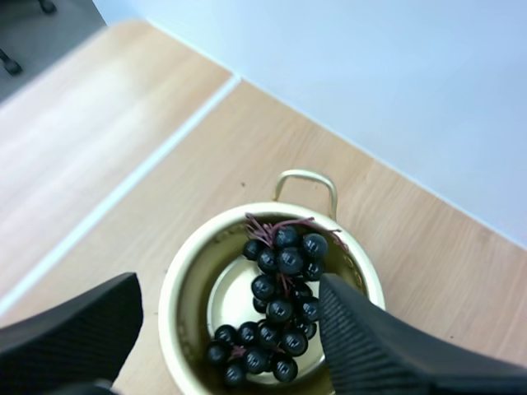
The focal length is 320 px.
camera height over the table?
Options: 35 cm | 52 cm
35 cm
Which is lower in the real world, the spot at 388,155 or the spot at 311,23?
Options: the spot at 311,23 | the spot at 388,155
the spot at 388,155
